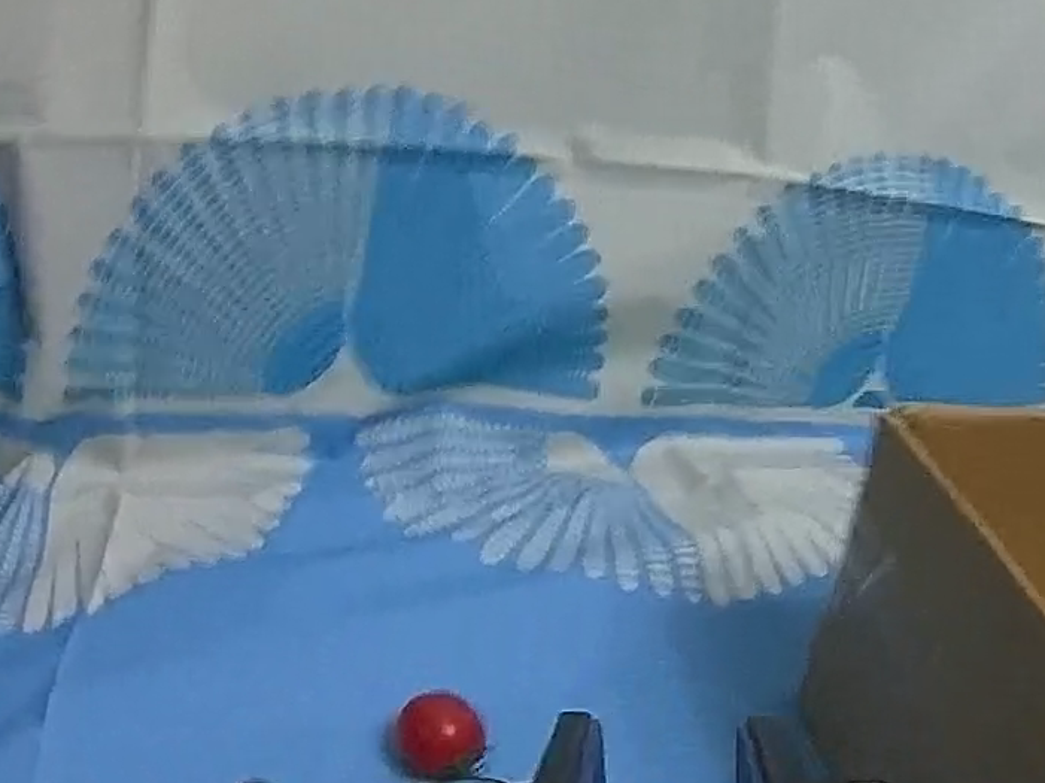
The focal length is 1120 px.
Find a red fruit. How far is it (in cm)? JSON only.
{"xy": [436, 737], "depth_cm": 37.8}
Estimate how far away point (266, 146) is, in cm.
48.6
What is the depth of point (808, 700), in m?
0.446
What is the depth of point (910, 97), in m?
0.593
